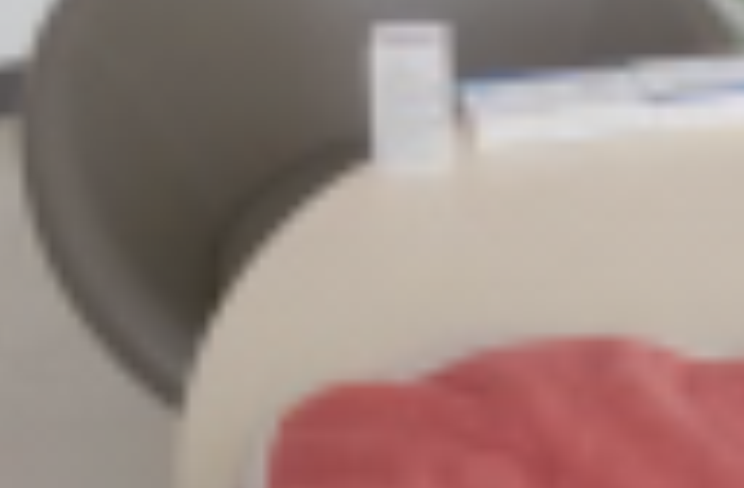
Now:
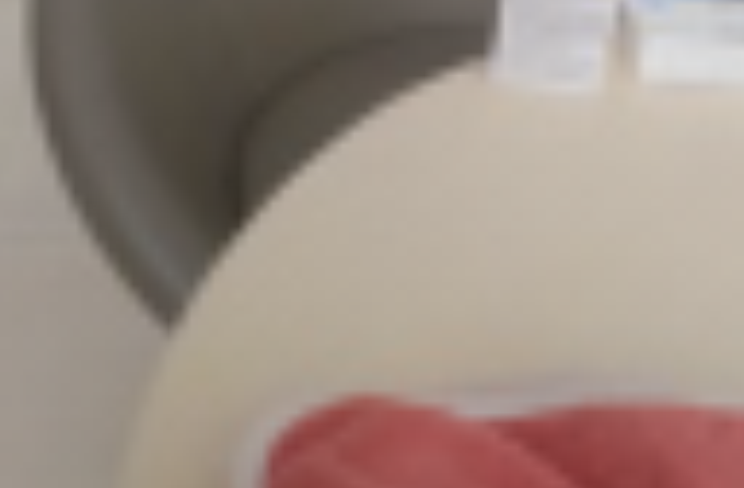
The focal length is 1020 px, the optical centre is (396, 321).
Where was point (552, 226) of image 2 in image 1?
[427, 257]
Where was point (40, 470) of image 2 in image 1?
out of view
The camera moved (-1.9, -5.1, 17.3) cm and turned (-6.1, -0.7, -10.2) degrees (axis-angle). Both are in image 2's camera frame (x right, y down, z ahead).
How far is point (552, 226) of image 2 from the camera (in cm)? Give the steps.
Match in image 1: (427, 257)
Lens distortion: small
Corrected for the turn = (427, 257) rotated by (6.1, 0.7, 10.2) degrees = (461, 155)
Disparity in x = 461 - 552 = -91 px
Pixels from centre = 461 - 396 = 65 px
Depth = (focal length * move right - pixels from centre * move ahead) / disparity = (1020 * (-1.9) - 65 * 17.3) / (-91) = (-1938 - 1124.5) / (-91) = -3062.5 / (-91) = 33.7 cm
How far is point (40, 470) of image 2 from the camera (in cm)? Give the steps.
Match in image 1: out of view, so can't triangulate
Estimated depth ~ 114.5 cm
